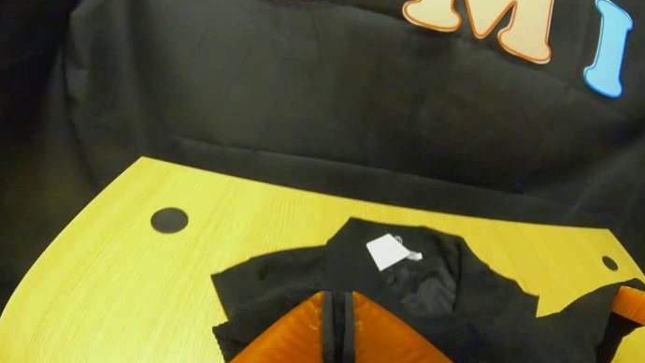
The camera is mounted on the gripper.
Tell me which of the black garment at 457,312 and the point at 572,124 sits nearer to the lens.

black garment at 457,312

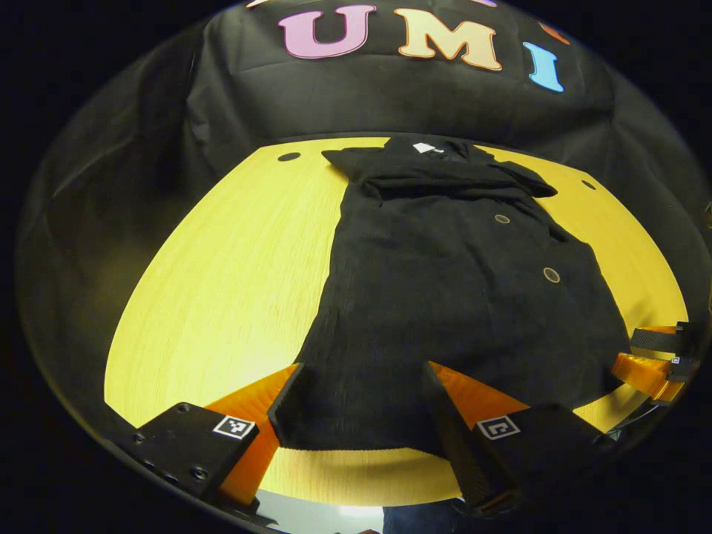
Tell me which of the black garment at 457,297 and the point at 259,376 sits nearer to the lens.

point at 259,376

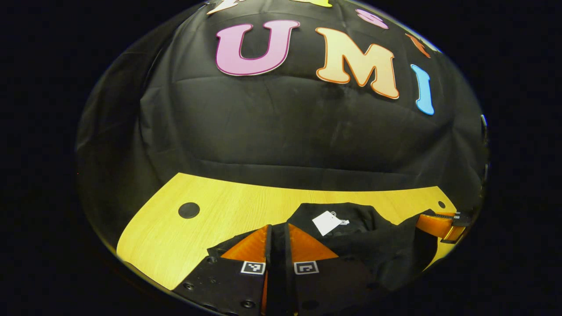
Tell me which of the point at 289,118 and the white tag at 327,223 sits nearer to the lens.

white tag at 327,223

